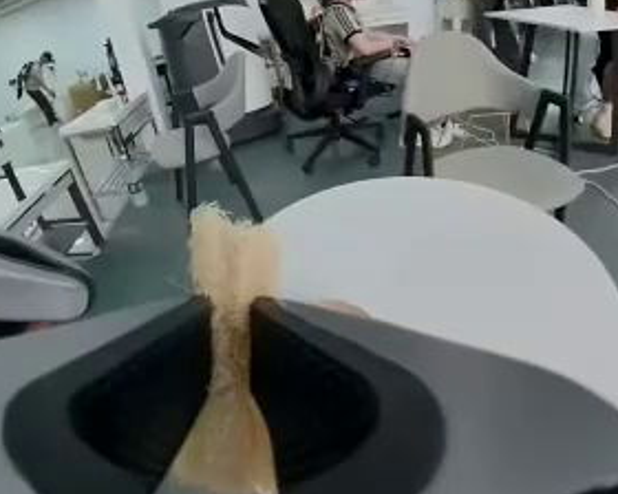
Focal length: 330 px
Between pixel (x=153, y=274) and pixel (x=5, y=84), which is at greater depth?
pixel (x=5, y=84)

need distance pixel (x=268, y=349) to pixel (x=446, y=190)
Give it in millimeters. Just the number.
505

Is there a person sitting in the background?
Yes, someone is seated there.

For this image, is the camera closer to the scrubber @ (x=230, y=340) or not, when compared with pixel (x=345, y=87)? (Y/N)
Y.

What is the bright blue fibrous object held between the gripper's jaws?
The fibrous object in the jaws isn't bright blue but tan, and it looks like a loofah-style scrubber.

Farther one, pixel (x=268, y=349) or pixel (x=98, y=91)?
pixel (x=98, y=91)

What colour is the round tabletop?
The round tabletop is white.

